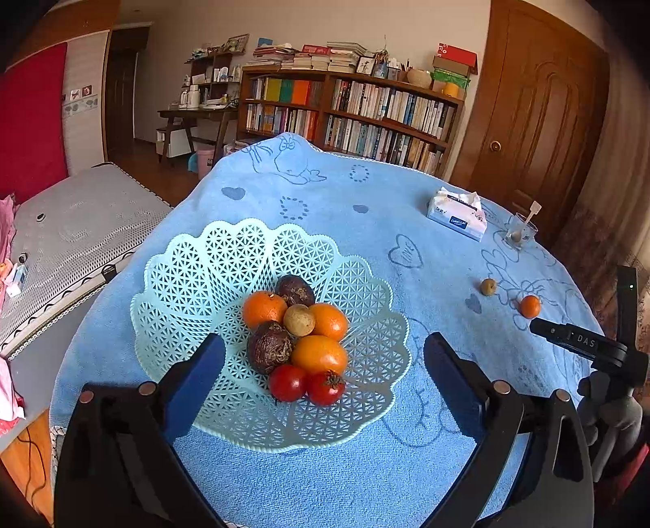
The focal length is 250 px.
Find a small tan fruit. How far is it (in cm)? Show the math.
Location: (299, 320)
Endpoints: (288, 307), (309, 333)
Size in the image = sqrt((309 - 288)**2 + (333 - 307)**2) = 33 px
Physical size ~ 2.6 cm
Distance = focal length * physical size / size in the image = 250 * 2.6 / 33 = 19.7 cm
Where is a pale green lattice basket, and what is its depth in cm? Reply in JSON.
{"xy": [195, 280], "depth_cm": 20.7}
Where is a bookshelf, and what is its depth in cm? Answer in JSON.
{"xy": [349, 109], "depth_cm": 133.1}
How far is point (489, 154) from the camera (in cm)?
113.9
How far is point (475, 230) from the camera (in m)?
0.43
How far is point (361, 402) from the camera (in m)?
0.15
